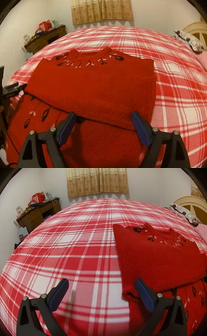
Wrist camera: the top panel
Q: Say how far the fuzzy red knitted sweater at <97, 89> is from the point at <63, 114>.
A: approximately 0.077 metres
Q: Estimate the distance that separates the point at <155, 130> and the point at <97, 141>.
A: approximately 0.073 metres
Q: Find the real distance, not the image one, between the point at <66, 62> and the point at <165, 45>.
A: approximately 0.515 metres
